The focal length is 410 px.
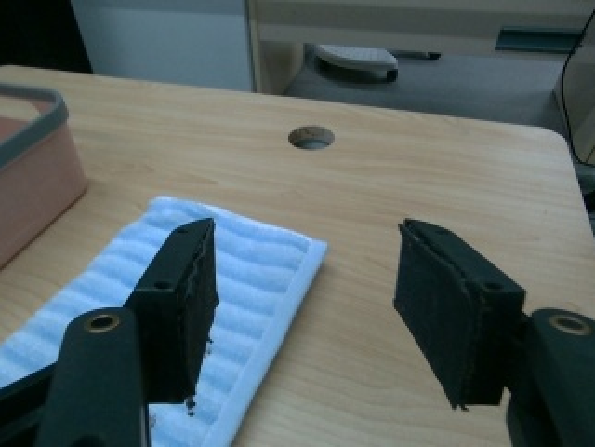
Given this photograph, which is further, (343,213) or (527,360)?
(343,213)

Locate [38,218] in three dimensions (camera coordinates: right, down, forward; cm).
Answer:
(-21.6, -0.4, 32.2)

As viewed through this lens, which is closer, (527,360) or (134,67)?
(527,360)

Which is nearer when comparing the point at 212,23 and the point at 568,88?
the point at 212,23

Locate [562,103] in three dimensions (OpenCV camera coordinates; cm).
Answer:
(102.0, -46.4, 161.5)

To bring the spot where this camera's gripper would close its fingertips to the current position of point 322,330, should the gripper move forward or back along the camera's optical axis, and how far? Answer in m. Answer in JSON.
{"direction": "forward", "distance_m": 0.150}

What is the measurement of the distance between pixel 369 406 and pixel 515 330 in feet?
0.58

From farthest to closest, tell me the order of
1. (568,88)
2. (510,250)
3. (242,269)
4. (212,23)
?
(568,88) → (212,23) → (510,250) → (242,269)

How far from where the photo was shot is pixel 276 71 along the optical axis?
1.66 meters

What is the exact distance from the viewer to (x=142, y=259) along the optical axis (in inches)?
11.17

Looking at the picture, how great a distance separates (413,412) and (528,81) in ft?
6.49

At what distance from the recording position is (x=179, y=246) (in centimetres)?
8.5

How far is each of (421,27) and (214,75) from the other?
2.458 ft

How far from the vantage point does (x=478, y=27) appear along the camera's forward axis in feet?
4.04

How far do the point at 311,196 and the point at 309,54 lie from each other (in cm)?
188.4

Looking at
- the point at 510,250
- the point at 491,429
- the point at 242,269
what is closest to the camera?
the point at 491,429

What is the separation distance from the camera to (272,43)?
61.40 inches

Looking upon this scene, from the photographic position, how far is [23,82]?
56.8cm

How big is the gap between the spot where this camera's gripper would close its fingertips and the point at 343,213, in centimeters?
23.6

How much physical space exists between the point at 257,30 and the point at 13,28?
0.80 m

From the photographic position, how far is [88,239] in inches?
12.84

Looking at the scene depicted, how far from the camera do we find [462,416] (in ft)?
0.73

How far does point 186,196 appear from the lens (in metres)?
0.36

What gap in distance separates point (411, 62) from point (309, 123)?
1.74 meters

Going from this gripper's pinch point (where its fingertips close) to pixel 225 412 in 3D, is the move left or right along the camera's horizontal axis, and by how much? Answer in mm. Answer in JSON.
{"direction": "left", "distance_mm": 39}

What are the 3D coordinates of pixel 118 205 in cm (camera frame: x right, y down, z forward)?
(-16.3, -1.6, 35.8)

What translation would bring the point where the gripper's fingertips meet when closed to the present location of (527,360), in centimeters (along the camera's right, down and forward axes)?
(3.5, 1.5, -4.6)
